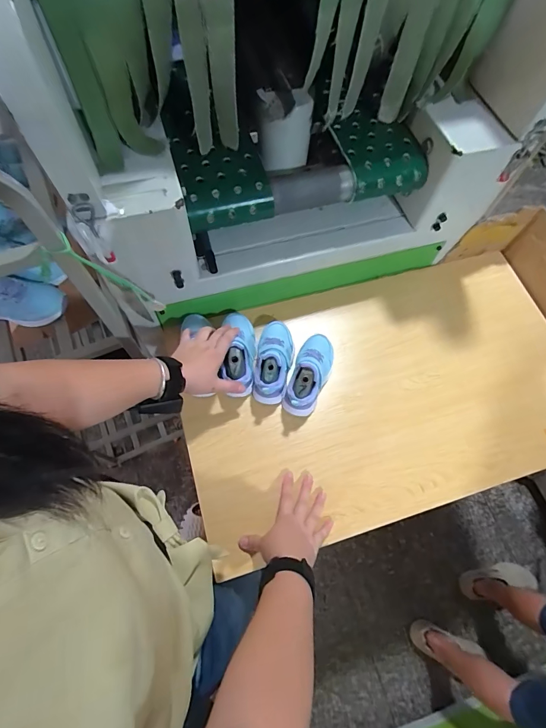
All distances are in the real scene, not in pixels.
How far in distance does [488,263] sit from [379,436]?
0.506 meters

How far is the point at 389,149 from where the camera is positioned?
0.635m

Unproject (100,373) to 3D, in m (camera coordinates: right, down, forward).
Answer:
(-0.225, 0.012, 0.469)

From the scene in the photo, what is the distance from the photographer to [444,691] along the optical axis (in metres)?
1.124

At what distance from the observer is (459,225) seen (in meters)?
0.718

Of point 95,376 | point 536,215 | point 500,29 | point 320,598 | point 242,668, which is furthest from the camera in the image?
point 320,598

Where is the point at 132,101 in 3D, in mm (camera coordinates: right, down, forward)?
(-189, -352, 484)

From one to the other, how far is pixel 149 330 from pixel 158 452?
74.8cm

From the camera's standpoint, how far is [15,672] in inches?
7.16

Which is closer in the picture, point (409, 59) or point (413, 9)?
point (413, 9)

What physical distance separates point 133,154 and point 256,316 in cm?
36.9

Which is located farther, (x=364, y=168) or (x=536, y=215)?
(x=536, y=215)

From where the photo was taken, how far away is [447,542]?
4.226 feet

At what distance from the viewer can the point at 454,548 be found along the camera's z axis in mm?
1290

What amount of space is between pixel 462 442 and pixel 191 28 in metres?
0.764

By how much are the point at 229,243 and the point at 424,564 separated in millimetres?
1243

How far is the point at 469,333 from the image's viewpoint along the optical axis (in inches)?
30.43

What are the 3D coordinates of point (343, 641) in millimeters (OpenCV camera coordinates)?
(232, 916, 1188)

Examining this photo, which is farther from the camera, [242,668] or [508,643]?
[508,643]

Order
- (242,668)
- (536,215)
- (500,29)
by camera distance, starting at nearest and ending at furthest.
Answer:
(242,668) < (500,29) < (536,215)

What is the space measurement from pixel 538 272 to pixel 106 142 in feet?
2.839

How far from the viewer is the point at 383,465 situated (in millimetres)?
659

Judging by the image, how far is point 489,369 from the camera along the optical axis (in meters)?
0.746
